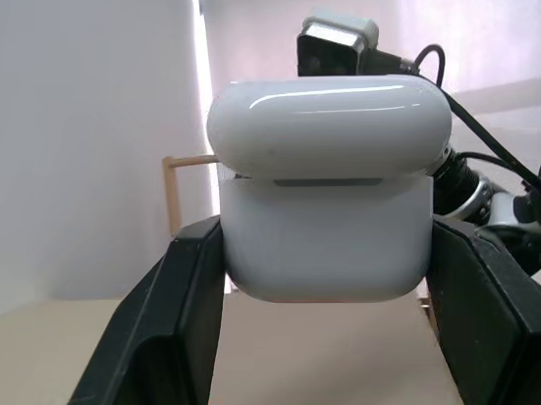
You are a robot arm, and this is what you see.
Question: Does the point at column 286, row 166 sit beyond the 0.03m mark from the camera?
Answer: Yes.

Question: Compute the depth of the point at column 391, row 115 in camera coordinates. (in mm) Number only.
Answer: 71

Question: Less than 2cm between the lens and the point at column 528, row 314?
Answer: No.

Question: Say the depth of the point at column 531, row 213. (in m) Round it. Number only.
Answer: 0.31

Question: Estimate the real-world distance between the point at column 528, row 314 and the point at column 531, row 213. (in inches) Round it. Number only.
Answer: 12

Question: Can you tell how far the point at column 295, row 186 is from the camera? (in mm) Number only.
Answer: 86

